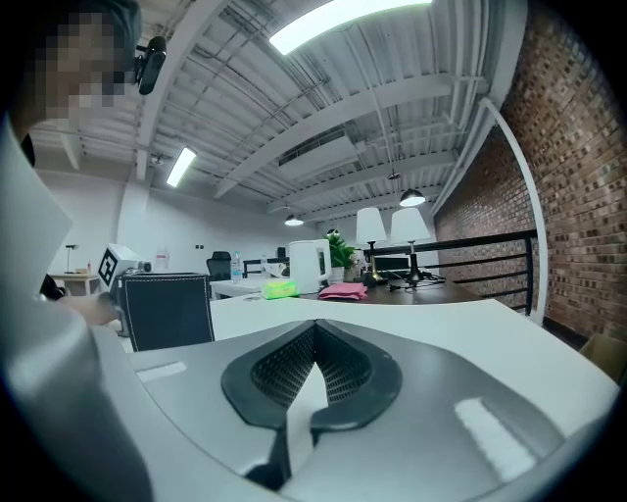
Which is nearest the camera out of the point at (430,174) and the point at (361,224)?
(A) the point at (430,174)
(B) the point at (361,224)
(B) the point at (361,224)

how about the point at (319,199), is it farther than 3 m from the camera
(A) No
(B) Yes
(B) Yes

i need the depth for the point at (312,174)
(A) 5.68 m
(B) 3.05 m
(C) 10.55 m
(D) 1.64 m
(B) 3.05 m

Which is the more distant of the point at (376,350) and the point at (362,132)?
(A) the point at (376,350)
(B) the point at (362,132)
(B) the point at (362,132)

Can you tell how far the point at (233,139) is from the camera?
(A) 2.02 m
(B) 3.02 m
(A) 2.02 m

